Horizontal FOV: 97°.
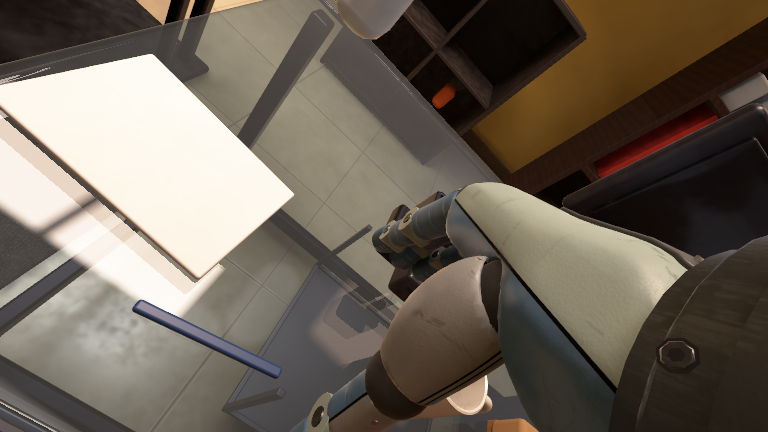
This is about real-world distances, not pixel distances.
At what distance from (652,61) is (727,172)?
85.10 inches

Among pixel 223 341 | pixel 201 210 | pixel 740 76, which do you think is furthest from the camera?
pixel 740 76

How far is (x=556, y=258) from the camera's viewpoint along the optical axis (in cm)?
6.3

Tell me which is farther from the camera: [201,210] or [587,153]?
[587,153]

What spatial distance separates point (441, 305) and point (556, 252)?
0.087 feet

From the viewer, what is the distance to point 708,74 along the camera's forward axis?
60.81 inches

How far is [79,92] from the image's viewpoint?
327mm

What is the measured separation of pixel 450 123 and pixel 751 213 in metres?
1.833

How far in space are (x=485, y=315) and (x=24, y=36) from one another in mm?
1508

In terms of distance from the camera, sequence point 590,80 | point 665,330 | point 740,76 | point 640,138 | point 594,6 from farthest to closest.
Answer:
point 590,80 > point 594,6 > point 640,138 > point 740,76 > point 665,330

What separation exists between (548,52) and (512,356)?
6.728 ft

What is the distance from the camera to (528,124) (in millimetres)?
2656

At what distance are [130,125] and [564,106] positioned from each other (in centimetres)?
276.1

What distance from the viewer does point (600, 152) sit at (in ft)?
5.756

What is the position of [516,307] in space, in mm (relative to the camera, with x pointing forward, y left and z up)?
(63, -24, -17)

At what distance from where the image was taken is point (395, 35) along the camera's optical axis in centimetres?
211.7

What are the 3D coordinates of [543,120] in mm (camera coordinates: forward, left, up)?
(2605, -1212, 726)

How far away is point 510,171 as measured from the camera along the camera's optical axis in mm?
2939

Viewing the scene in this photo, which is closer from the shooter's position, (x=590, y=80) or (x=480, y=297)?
(x=480, y=297)

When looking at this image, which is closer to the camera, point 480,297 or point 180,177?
point 480,297

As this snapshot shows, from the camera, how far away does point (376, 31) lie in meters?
0.737

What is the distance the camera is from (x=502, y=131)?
275.2 cm

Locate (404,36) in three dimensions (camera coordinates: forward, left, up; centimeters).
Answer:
(210.4, -12.6, 110.2)
